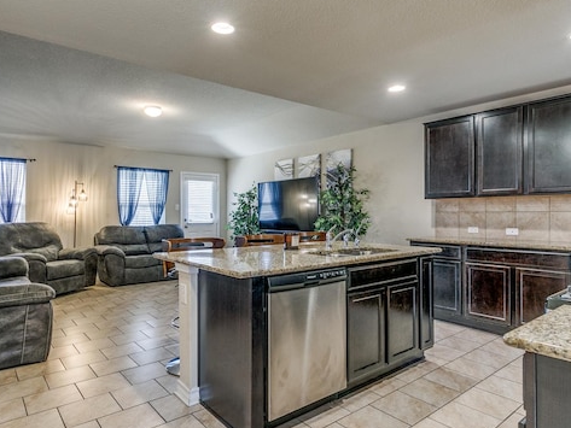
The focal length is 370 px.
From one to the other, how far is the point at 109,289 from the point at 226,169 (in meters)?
4.09

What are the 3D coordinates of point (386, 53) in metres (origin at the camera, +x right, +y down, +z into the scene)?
(0.82, -1.30, 3.00)

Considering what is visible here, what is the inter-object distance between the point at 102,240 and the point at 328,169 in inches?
173

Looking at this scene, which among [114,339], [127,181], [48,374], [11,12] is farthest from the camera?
[127,181]

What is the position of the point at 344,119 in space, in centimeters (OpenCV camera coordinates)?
(92, -146, 578)

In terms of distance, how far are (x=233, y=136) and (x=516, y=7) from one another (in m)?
5.71

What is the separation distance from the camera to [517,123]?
3.93 metres

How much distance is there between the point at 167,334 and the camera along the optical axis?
393 cm

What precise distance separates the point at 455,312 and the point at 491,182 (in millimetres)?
1510

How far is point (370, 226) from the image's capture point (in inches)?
227

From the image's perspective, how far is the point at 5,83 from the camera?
439 cm

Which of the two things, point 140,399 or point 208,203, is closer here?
point 140,399

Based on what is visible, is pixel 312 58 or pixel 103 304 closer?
pixel 312 58

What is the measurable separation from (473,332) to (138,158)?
6.84 metres

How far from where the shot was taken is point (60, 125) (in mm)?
6107

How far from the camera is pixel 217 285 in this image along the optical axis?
234cm

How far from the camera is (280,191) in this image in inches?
280

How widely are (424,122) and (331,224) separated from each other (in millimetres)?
2015

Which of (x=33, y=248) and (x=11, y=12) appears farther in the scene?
(x=33, y=248)

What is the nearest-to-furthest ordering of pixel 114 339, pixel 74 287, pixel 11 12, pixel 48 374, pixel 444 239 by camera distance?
pixel 11 12, pixel 48 374, pixel 114 339, pixel 444 239, pixel 74 287

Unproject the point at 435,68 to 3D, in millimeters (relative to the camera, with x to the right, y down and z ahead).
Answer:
(1335, -1305, 3325)

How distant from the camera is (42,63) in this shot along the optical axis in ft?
12.7

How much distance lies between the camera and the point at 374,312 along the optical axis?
8.97 feet
